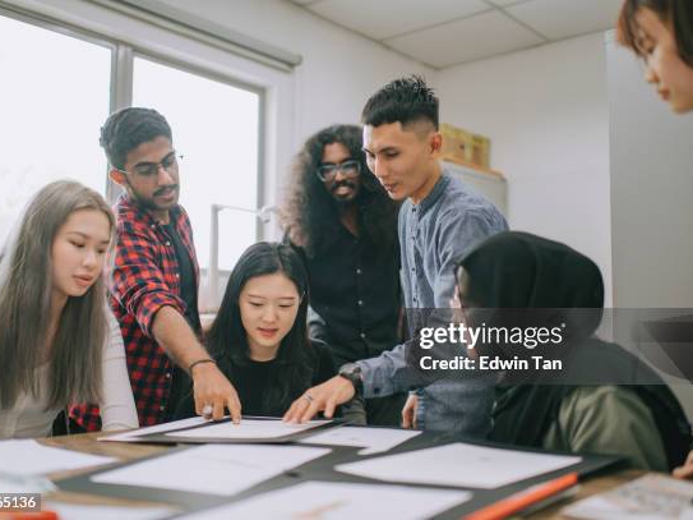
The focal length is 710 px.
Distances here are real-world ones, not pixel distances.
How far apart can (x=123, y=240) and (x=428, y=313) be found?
681 mm

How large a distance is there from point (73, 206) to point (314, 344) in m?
0.58

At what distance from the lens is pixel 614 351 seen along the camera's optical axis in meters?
0.90

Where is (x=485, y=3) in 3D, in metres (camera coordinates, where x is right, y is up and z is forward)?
(0.62, 1.14, 3.14)

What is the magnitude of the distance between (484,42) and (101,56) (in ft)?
6.35

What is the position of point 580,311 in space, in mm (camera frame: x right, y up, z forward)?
(301, -66, 916)

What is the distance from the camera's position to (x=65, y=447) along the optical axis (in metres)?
0.89

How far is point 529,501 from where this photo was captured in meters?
0.56

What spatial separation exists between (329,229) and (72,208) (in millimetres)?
568

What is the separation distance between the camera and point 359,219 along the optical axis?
1627 mm

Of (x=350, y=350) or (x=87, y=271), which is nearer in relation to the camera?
(x=87, y=271)

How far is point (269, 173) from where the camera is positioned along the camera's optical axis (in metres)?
3.16

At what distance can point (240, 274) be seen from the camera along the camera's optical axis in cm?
154

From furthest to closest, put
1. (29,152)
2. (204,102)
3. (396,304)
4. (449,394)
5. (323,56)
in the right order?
(323,56) > (204,102) > (29,152) > (396,304) > (449,394)

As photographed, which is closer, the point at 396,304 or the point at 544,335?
the point at 544,335

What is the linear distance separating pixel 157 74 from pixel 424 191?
1811 millimetres

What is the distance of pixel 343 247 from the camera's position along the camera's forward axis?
163cm

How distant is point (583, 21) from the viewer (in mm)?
3344

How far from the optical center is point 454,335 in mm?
1084

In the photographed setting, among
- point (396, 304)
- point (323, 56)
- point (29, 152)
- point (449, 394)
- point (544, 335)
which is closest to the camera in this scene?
point (544, 335)

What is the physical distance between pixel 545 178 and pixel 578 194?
22cm

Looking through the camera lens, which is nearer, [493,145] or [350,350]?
[350,350]

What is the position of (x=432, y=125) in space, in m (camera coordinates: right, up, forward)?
(0.16, 0.25, 1.32)
